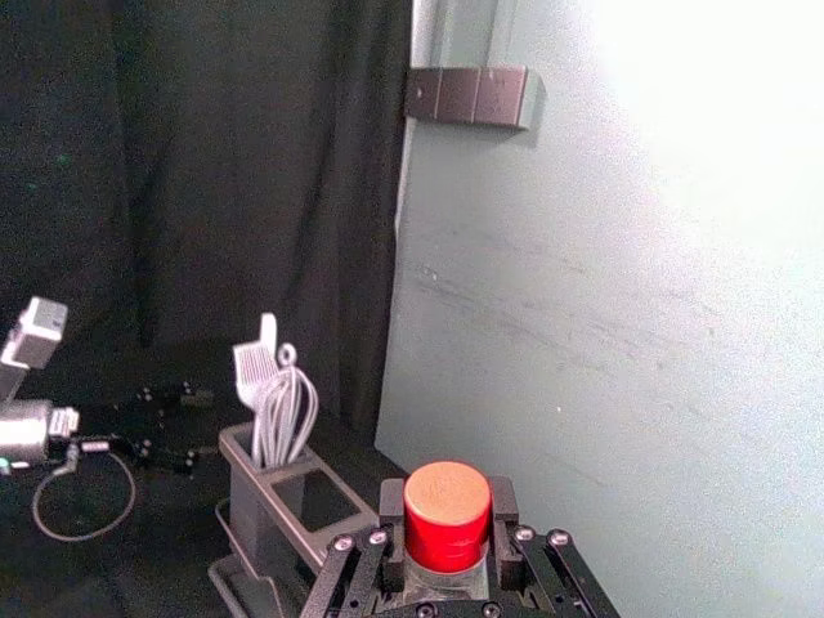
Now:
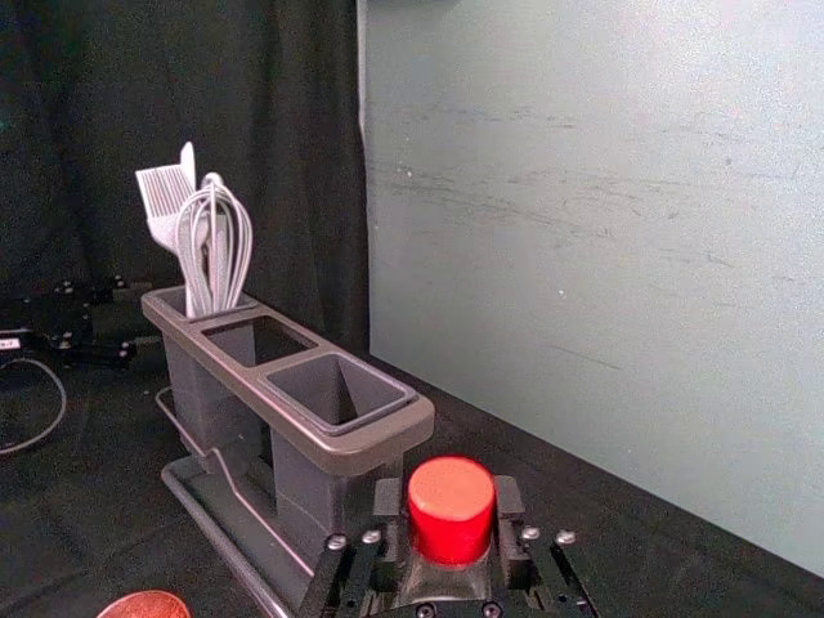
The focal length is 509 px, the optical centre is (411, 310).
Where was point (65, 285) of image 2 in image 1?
[144, 391]
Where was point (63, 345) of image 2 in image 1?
[143, 452]
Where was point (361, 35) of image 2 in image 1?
[406, 151]
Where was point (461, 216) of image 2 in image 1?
[476, 324]
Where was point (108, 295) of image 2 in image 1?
[177, 400]
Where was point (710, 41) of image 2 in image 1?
[702, 231]
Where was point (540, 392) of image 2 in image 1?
[530, 492]
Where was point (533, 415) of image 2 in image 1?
[522, 511]
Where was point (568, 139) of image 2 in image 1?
[577, 281]
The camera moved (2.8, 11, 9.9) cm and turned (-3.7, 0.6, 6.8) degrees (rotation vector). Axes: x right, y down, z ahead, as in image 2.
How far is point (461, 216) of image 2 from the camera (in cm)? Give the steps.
Same point in image 1: (476, 324)
Lens distortion: small
With the camera's turn undone = (476, 324) rotated by (3.7, -0.6, -6.8) degrees = (470, 284)
Disparity in y = 284 − 216 = 68 px
Pixels from centre = 284 − 310 = -26 px
Depth = (focal length × move down − pixels from centre × move ahead) ÷ disparity = (509 × 11 − (-26) × 9.9) ÷ 68 = (5599 − (-257.4)) ÷ 68 = 5856.4 ÷ 68 = 86.1 cm
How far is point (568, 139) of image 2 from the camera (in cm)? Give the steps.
Same point in image 1: (577, 281)
Lens distortion: small
With the camera's turn undone = (577, 281) rotated by (3.7, -0.6, -6.8) degrees = (566, 229)
Disparity in y = 229 − 139 = 90 px
Pixels from centre = 229 − 310 = -81 px
Depth = (focal length × move down − pixels from centre × move ahead) ÷ disparity = (509 × 11 − (-81) × 9.9) ÷ 90 = (5599 − (-801.9)) ÷ 90 = 6400.9 ÷ 90 = 71.1 cm
